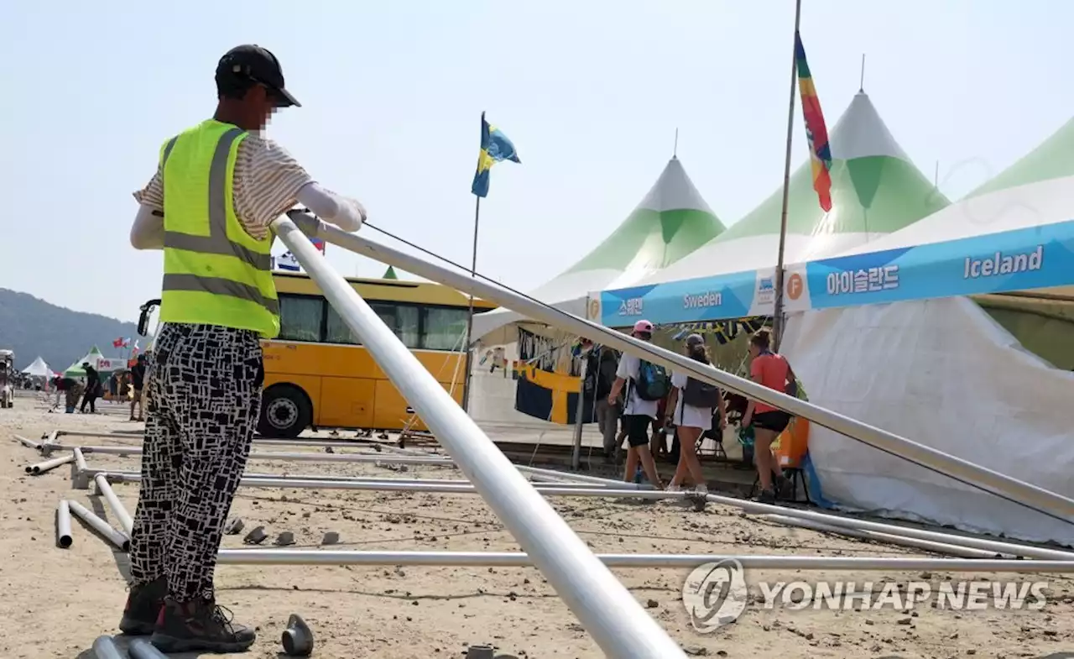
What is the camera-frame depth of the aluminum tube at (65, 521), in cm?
496.5
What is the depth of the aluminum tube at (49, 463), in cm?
854.3
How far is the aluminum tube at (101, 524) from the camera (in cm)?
499.6
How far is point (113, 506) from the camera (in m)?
4.930
